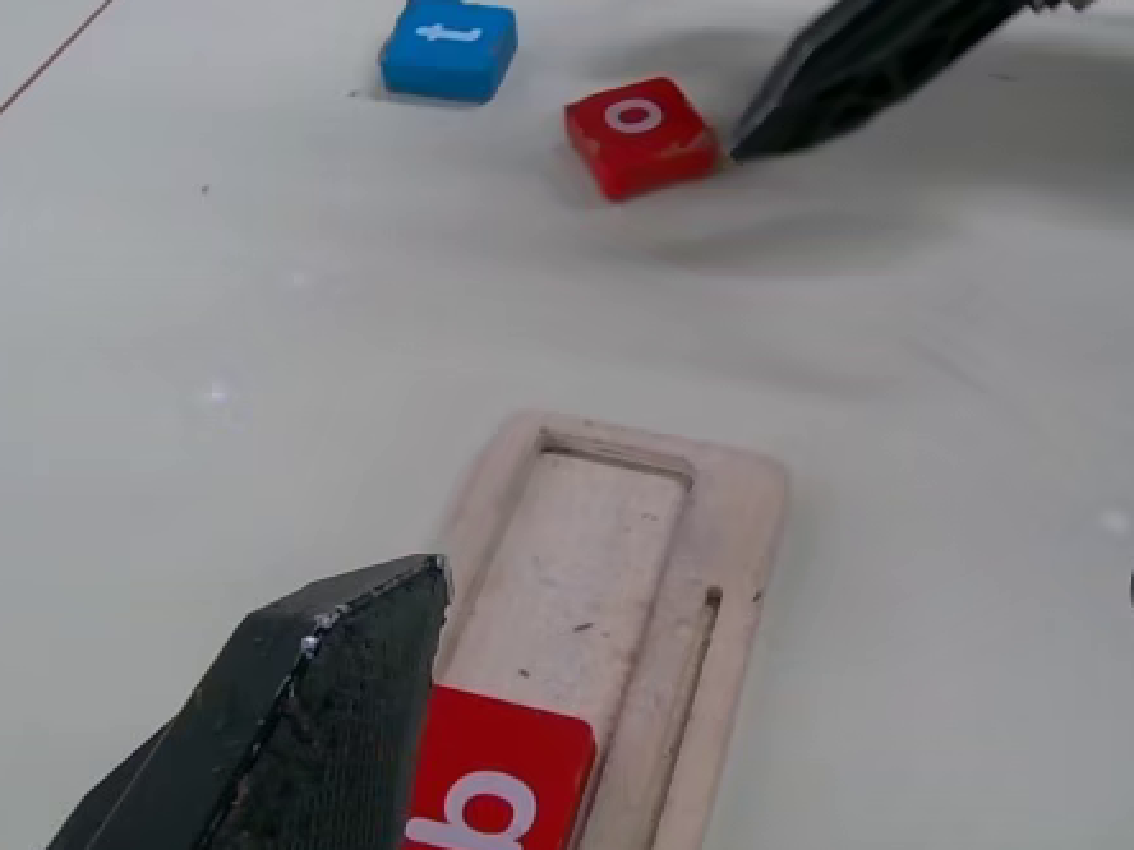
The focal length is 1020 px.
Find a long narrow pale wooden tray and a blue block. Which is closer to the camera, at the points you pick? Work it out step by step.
Long narrow pale wooden tray: at (609, 552), depth ~ 18.5 cm
Blue block: at (450, 49), depth ~ 26.2 cm
Depths: 18.5 < 26.2
Closer: long narrow pale wooden tray
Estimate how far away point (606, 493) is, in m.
0.193
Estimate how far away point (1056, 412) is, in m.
0.201
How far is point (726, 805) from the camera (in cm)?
15.6
